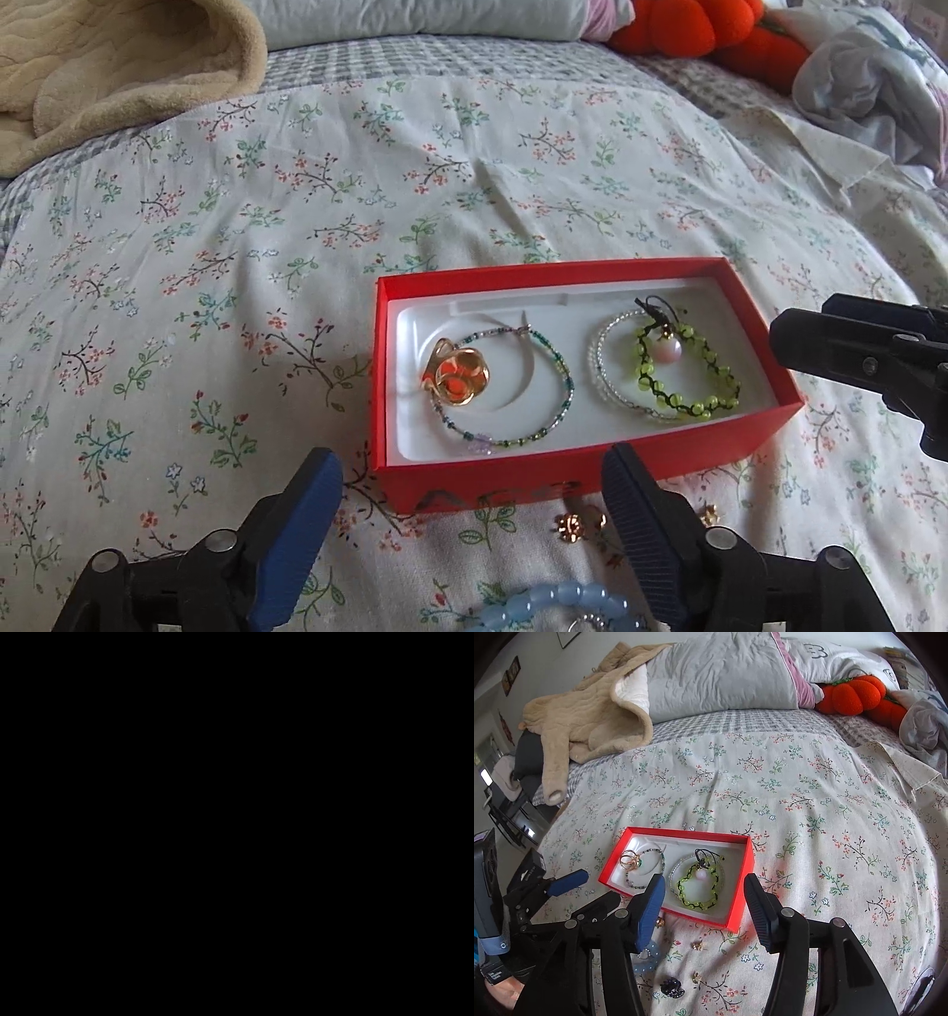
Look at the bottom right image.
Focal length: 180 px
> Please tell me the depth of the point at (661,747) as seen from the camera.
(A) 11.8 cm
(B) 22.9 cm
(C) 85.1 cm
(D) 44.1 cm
D
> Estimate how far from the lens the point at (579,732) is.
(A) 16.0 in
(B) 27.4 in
B
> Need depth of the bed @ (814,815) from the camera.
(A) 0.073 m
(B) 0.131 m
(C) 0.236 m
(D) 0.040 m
C
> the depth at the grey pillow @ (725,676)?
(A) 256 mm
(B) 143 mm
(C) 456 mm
C
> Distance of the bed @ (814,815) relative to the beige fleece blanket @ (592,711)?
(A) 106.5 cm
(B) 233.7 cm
A
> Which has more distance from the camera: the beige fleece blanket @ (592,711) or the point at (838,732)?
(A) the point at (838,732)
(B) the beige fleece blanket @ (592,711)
B
